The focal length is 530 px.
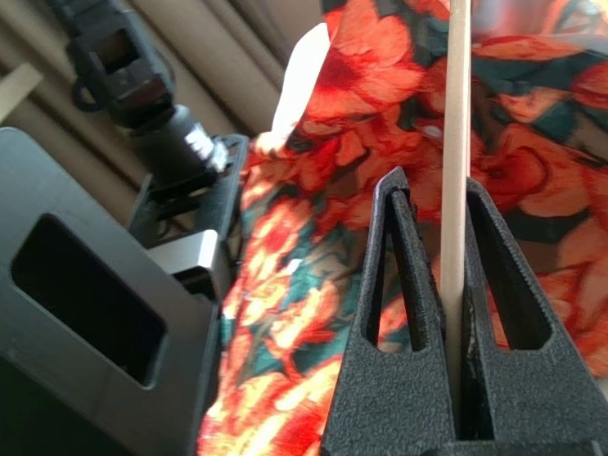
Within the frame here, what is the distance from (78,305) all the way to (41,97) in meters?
1.63

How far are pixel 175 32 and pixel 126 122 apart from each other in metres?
0.92

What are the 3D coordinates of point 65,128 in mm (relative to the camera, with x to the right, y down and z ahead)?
(-792, -337, 1916)

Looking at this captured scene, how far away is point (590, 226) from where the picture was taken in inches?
10.77

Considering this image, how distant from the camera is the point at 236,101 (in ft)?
5.29

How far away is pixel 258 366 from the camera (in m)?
0.41

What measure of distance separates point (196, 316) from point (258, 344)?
0.13 meters

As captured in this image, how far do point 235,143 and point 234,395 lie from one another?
0.44 metres

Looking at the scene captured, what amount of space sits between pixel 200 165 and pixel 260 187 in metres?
0.15

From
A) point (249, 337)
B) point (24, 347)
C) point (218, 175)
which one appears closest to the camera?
point (24, 347)

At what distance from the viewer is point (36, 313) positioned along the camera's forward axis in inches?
14.45

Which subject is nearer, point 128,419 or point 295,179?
point 128,419

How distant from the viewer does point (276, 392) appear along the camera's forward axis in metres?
0.37

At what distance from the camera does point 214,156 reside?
2.437ft

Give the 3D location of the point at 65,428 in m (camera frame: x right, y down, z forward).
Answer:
(-0.154, 0.131, 0.381)

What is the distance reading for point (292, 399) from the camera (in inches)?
13.88

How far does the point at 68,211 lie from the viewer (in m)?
0.42

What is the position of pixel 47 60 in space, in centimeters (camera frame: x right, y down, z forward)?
(-80.8, -54.1, 182.0)

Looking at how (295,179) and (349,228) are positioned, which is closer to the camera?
(349,228)

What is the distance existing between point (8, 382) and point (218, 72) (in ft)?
4.32

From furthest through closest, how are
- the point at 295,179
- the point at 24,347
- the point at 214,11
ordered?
the point at 214,11
the point at 295,179
the point at 24,347

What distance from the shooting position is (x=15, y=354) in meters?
0.34

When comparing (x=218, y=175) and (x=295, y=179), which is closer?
(x=295, y=179)
